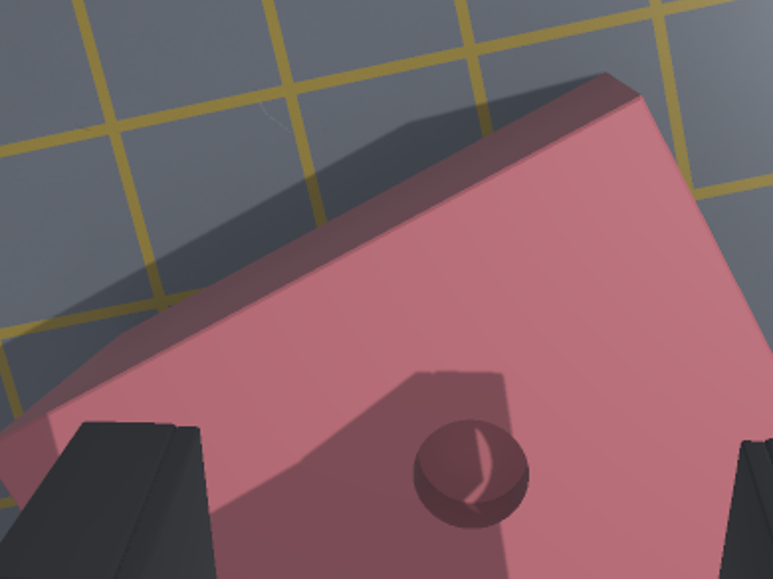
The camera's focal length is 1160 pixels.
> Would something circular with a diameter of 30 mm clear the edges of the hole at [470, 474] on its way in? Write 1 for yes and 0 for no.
0
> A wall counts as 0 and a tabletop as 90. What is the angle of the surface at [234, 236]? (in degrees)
90 deg
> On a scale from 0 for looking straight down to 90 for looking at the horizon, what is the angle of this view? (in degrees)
15 deg
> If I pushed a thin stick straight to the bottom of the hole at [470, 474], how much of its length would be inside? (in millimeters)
10 mm
